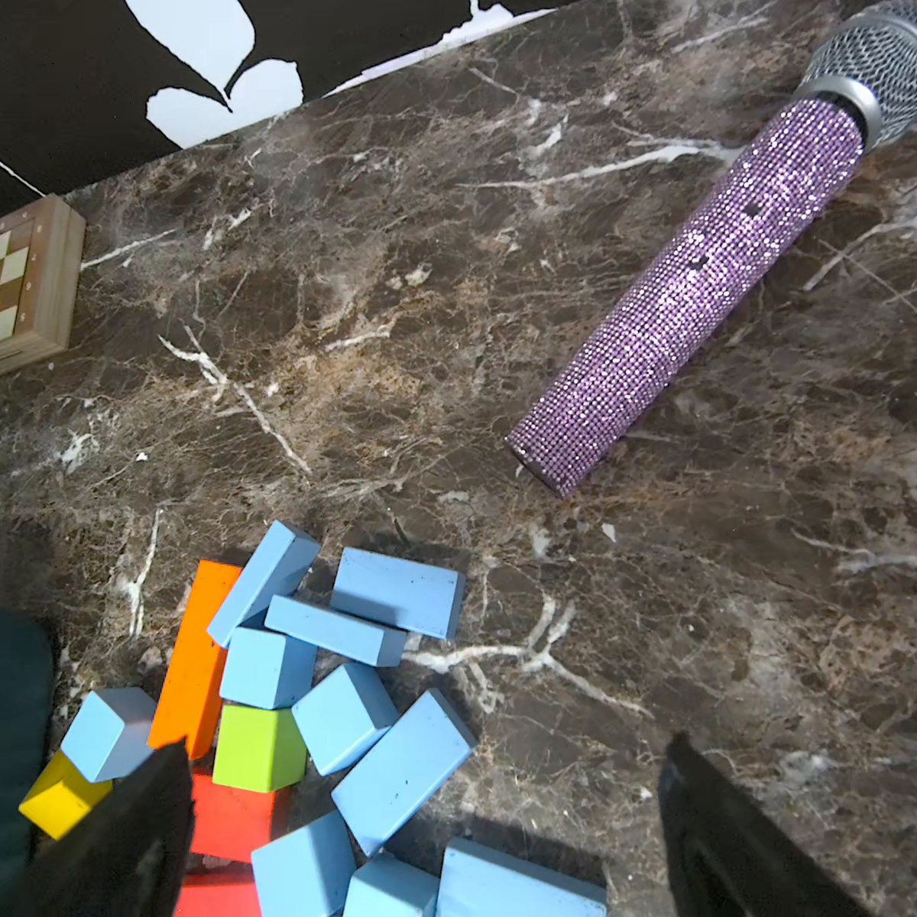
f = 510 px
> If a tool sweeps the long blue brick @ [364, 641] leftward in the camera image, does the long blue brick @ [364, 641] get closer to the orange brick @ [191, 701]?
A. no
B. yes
B
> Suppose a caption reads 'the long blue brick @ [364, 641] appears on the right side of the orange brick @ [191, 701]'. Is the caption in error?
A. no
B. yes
A
